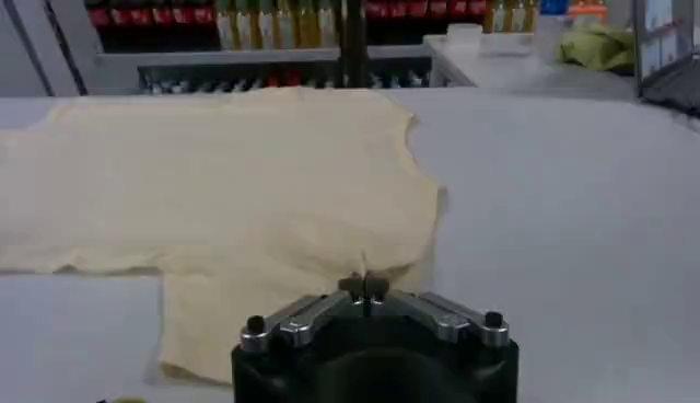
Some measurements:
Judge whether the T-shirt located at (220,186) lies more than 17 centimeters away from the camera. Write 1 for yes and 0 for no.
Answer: 1
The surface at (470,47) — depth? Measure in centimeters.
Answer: Depth: 99.1 centimeters.
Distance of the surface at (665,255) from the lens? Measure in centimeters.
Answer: I'd say 28.7 centimeters.
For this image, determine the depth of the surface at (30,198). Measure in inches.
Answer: Maybe 14.4 inches.
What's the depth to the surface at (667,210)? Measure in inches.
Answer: Looks like 13.4 inches.
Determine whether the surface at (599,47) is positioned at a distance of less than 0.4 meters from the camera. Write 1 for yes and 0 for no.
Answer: 0
